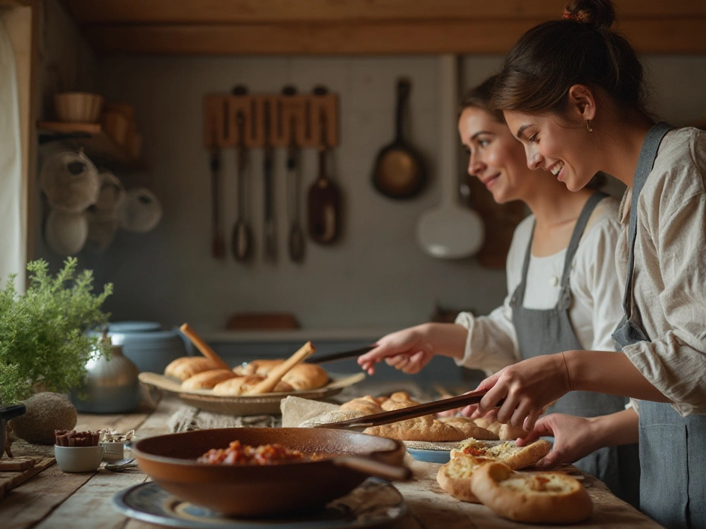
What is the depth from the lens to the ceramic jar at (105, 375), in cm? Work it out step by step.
Edges: (70, 397), (140, 397)
Real size across the line of sight ≈ 18.7 cm
Size in pixels = 140 − 70 = 70 px
Focal length ≈ 800 px
Distance = focal length × real size / size in pixels = 800 × 18.7 / 70 = 213.7 cm
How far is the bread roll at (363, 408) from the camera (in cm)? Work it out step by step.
Edges: (340, 411), (377, 402)
Real size across the line of sight ≈ 8.3 cm
Size in pixels = √((377 − 340)² + (411 − 402)²) = 38 px
Distance = focal length × real size / size in pixels = 800 × 8.3 / 38 = 174.7 cm
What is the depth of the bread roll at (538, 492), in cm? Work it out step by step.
Edges: (470, 486), (592, 505)
Real size across the line of sight ≈ 17.1 cm
Size in pixels = √((592 − 470)² + (505 − 486)²) = 123 px
Distance = focal length × real size / size in pixels = 800 × 17.1 / 123 = 111.2 cm
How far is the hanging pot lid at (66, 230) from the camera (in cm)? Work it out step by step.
Edges: (66, 212), (66, 256)
Real size across the line of sight ≈ 18.9 cm
Size in pixels = 256 − 212 = 44 px
Distance = focal length × real size / size in pixels = 800 × 18.9 / 44 = 343.6 cm
